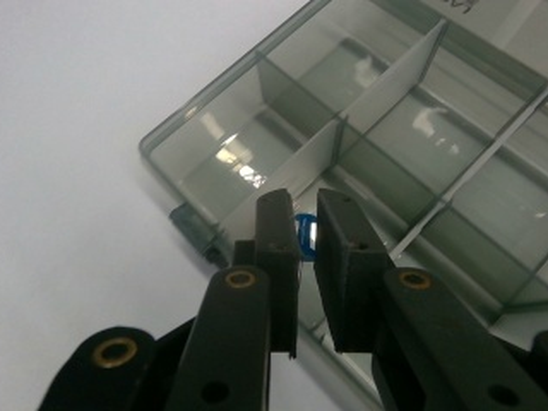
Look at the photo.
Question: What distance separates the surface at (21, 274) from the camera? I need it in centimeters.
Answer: It's about 17.4 cm away.

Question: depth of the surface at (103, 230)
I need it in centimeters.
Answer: I'd estimate 17.8 cm.

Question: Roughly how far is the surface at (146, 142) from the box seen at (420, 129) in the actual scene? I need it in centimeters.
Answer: The distance is about 12.7 cm.

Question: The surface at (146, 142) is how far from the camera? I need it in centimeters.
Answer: About 14.4 cm from the camera.

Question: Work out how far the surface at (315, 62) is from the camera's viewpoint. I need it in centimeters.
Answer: Roughly 19.8 cm from the viewpoint.

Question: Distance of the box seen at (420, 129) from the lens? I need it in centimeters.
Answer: Close to 18.2 cm.

